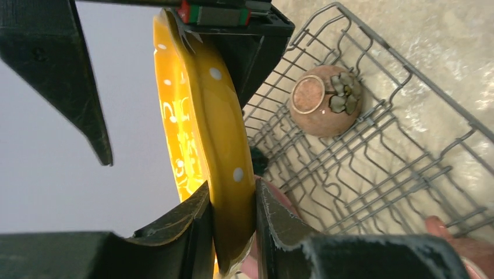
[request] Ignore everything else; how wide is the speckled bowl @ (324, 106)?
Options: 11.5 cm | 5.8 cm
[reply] 11.5 cm
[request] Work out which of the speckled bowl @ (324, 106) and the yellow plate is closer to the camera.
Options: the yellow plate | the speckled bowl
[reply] the yellow plate
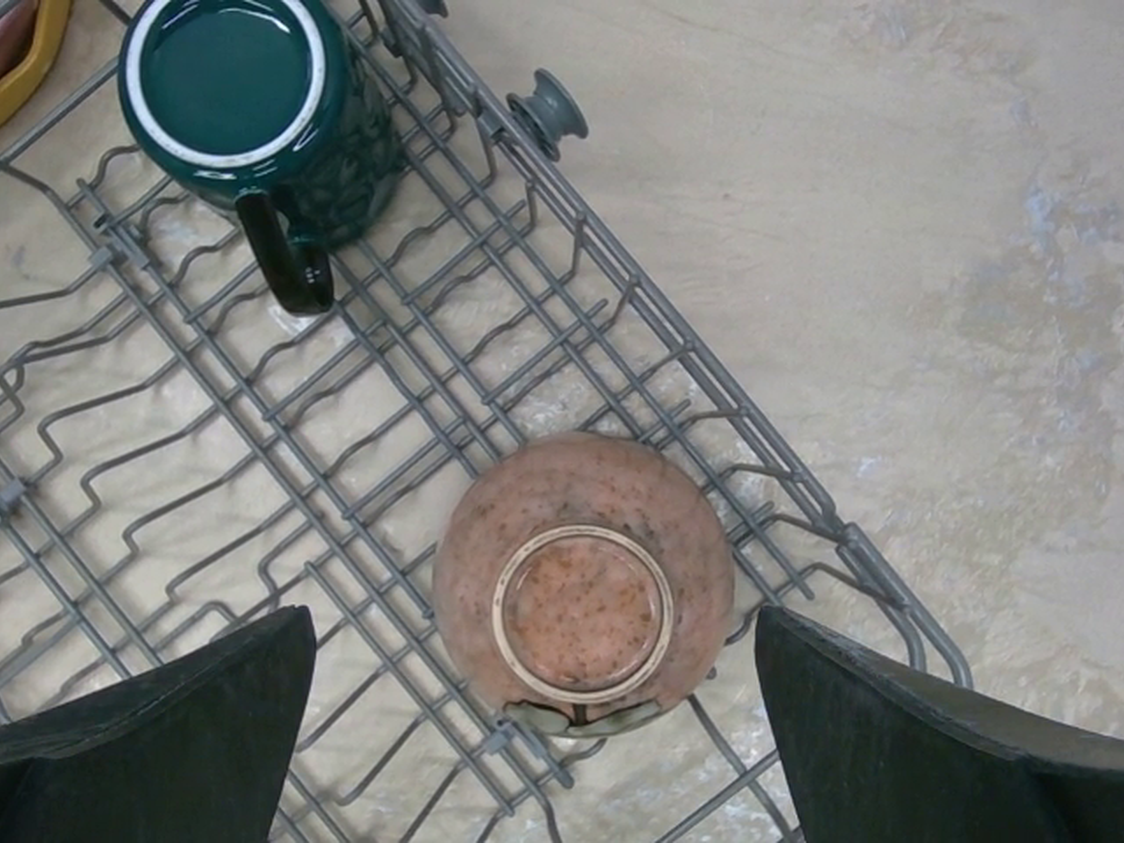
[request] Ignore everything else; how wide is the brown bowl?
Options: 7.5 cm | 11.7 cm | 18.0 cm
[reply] 11.7 cm
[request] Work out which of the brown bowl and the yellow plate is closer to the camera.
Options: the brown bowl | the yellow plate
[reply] the brown bowl
